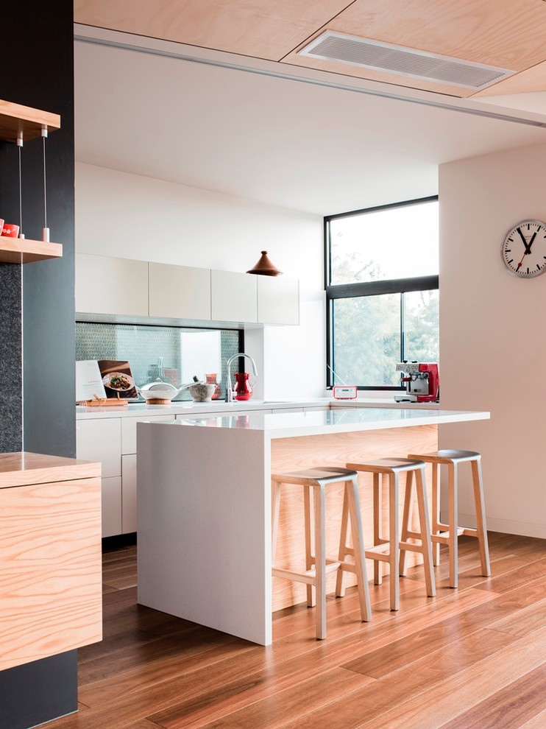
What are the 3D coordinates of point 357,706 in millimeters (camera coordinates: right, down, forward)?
(275, 1105, 2352)

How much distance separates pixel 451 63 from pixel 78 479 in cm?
262

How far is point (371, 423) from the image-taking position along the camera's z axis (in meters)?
3.28

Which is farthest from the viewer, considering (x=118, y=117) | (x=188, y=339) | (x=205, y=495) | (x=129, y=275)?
(x=188, y=339)

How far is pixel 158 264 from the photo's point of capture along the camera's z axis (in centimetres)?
519

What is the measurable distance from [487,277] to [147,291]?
7.80 ft

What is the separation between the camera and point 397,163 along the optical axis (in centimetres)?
510

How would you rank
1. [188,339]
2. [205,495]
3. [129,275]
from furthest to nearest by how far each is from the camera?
[188,339] > [129,275] > [205,495]

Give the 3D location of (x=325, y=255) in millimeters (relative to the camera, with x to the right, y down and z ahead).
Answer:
(491, -1012, 6785)

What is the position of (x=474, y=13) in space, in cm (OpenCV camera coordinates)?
(81, -141, 293)

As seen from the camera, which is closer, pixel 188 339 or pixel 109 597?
pixel 109 597

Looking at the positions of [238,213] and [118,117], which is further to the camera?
[238,213]

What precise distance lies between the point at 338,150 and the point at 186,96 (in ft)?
4.25

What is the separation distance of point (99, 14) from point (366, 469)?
7.52 feet

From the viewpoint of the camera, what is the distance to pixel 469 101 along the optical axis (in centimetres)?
393

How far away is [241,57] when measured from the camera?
3346 millimetres

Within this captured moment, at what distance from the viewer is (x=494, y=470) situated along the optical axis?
4992mm

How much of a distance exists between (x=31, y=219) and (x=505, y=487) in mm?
3715

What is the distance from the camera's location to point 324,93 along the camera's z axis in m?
3.82

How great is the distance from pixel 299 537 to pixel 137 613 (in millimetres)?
829

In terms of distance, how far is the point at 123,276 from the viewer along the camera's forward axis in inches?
196

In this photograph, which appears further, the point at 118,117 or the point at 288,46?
the point at 118,117

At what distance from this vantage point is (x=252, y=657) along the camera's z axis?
9.09 ft
